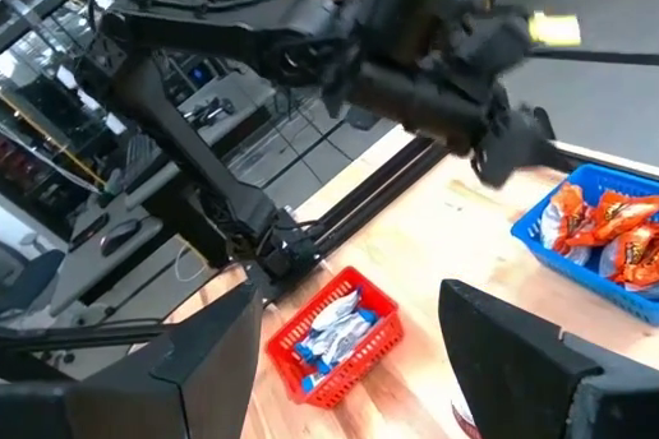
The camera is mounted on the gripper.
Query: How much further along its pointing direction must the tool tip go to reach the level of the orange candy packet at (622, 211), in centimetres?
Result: Looks like 26.8 cm.
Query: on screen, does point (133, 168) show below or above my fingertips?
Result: In the camera image, point (133, 168) is above the fingertips.
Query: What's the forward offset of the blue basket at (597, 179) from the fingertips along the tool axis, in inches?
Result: That'd be 12.9 in.
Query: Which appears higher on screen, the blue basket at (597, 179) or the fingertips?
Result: In the image, the blue basket at (597, 179) appears higher than the fingertips.
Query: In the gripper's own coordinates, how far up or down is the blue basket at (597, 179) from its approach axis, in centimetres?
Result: In the gripper frame, the vertical correction needed to align with the blue basket at (597, 179) is 5.1 cm down.
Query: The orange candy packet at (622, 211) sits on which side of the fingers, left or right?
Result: Confirmed: right.
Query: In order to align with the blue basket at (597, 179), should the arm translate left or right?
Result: Right, no doubt.
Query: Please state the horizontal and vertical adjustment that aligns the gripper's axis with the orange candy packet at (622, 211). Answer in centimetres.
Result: Move 27.2 cm to the right and 6.6 cm down.
